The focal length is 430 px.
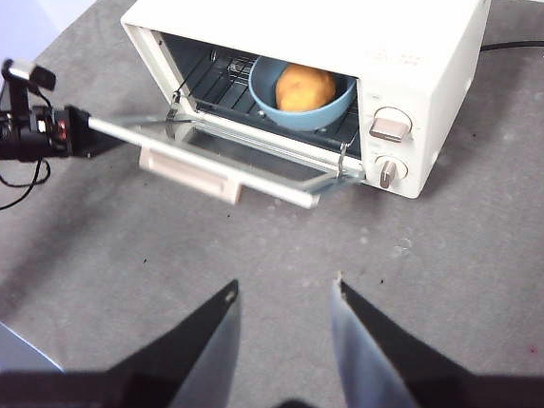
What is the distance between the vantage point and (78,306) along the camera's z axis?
54.7 centimetres

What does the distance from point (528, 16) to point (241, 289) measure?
595mm

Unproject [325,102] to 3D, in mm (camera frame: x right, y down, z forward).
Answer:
(58, -111, 465)

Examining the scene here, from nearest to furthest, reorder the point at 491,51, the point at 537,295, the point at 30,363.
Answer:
the point at 537,295 → the point at 30,363 → the point at 491,51

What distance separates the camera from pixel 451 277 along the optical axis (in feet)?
1.539

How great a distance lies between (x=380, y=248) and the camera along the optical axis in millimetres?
504

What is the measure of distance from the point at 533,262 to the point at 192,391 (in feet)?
1.579

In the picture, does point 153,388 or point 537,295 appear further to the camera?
point 537,295

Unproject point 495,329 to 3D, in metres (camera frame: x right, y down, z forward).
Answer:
(0.228, 0.129, 0.432)

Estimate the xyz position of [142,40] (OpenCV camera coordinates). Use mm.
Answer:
(-149, -188, 503)

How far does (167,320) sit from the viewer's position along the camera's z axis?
51.2cm

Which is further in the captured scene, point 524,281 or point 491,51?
point 491,51

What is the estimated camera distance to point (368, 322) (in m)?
0.100

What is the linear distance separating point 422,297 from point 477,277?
0.064 m

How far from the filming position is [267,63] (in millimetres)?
491

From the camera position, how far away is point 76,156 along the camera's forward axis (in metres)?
0.519

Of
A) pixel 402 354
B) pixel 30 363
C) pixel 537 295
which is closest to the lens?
pixel 402 354

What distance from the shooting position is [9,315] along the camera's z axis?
0.560 meters

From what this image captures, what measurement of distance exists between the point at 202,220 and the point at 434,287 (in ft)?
0.990

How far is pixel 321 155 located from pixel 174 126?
262mm

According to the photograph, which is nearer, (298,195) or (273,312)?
(298,195)

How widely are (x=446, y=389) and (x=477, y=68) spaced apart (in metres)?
0.656

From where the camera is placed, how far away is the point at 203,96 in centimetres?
57.7
